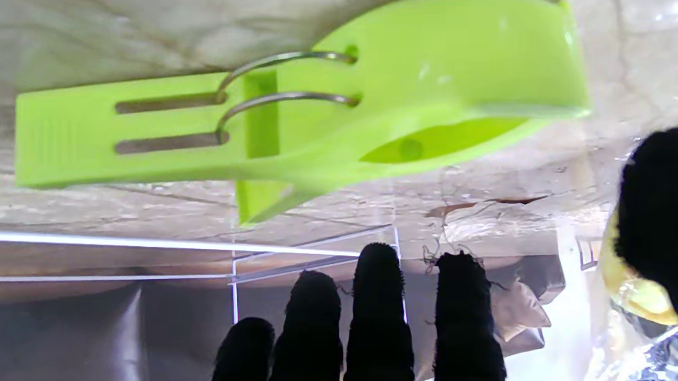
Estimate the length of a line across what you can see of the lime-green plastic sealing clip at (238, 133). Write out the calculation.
Actual size ≈ 15.2 cm
Endpoints: (26, 186), (579, 49)
Size in the image = √((579 − 26)² + (186 − 49)²) = 570 px
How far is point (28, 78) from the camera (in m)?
0.10
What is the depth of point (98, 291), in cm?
48.7
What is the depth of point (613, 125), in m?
0.18
